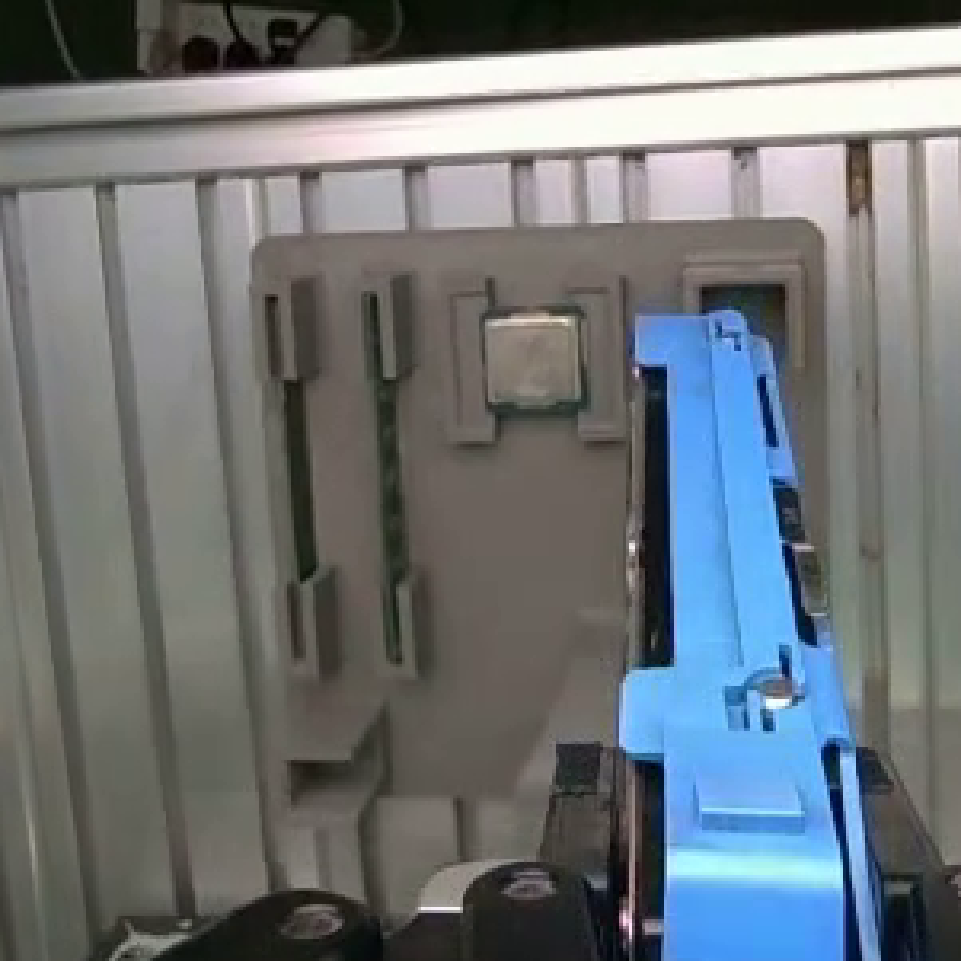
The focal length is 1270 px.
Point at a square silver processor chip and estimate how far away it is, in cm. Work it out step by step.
Location: (534, 365)
Edges: (531, 310), (535, 409)
Size in pixels = sqrt((535 - 531)^2 + (409 - 310)^2) = 99 px
Real size: about 3.5 cm
Depth = focal length * real size / size in pixels = 1270 * 3.5 / 99 = 44.9 cm
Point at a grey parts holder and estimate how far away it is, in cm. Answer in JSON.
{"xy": [448, 365], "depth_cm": 45.4}
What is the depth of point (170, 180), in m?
0.470
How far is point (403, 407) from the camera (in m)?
0.462
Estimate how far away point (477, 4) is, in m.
1.275
